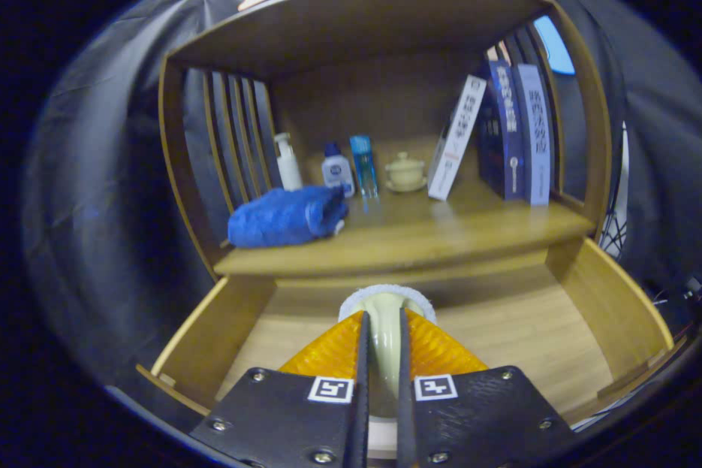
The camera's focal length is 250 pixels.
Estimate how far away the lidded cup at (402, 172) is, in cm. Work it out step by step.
Physical size ≈ 7.5 cm
Endpoints: (385, 172), (424, 172)
Size in the image = 424 - 385 = 39 px
Distance = focal length · physical size / size in the image = 250 · 7.5 / 39 = 48.1 cm
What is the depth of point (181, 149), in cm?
22.8
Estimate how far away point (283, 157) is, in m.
0.46
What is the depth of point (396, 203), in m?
0.43
